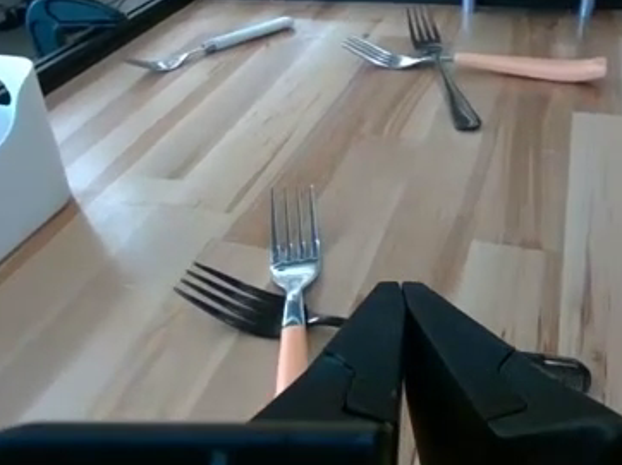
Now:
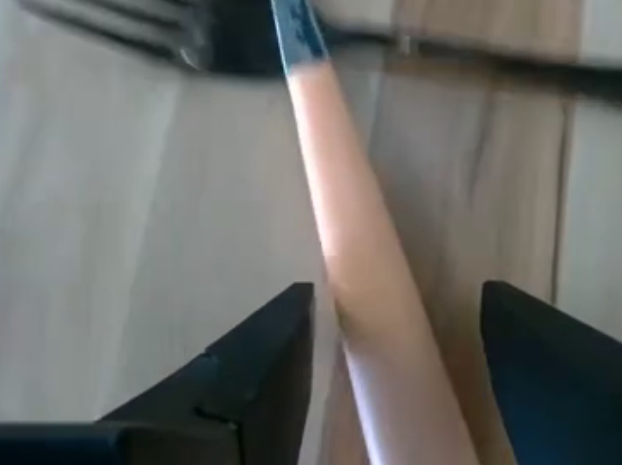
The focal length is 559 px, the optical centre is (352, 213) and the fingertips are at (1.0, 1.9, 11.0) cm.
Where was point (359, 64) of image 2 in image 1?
[323, 333]
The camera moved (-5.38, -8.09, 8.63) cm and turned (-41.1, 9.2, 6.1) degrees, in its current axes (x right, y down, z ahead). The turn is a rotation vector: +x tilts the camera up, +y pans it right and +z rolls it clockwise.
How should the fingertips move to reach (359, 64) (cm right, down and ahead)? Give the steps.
Same point in image 1: (323, 333)
Lens distortion: small
With the camera's turn undone = (323, 333) rotated by (41.1, -9.2, -6.1) degrees = (209, -90)
Shift in y = -90 - 64 = -154 px
Pixels from centre = -90 - 213 = -303 px
Depth = (focal length * move down - pixels from centre * move ahead) / shift = (559 * (-8.09) - (-303) * 8.63) / (-154) = (-4522.31 - (-2614.89)) / (-154) = -1907.42 / (-154) = 12.4 cm
Right of the camera = (x - centre x) * depth / focal length = (359 - 352) * 12.4 / 559 = 0.2 cm
Down from the camera = (y - centre y) * depth / focal length = (64 - 213) * 12.4 / 559 = -3.3 cm
From the fingertips = (right, down, depth) - fingertips = (0.2, -3.3, 12.4) - (1.0, 1.9, 11.0) = (-0.8, -5.2, 1.4) cm
Is that point where the fingertips would close? no
